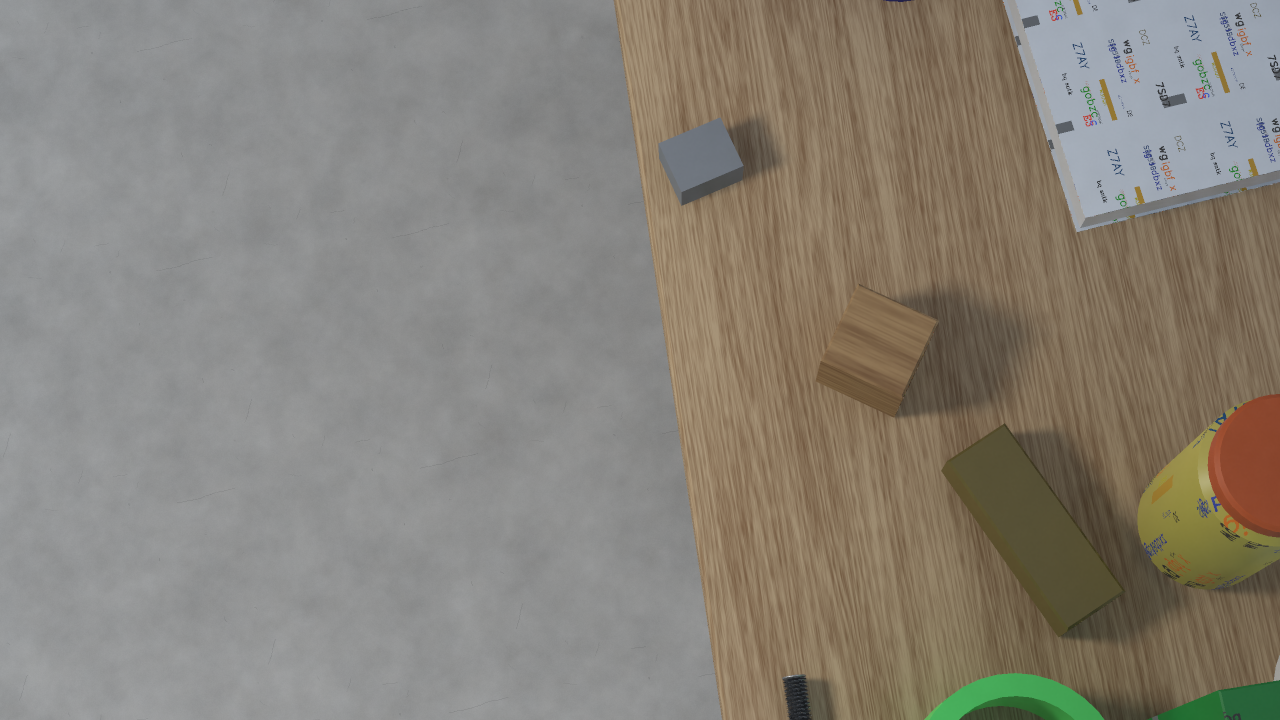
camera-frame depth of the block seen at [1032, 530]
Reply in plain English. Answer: It's 1012 mm away.
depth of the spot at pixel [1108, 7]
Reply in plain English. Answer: It's 1081 mm away.
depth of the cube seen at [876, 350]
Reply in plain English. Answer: It's 1018 mm away.
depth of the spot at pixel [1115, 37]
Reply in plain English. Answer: It's 1077 mm away.
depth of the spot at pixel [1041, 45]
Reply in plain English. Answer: It's 1077 mm away.
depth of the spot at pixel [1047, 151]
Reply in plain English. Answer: It's 1087 mm away.
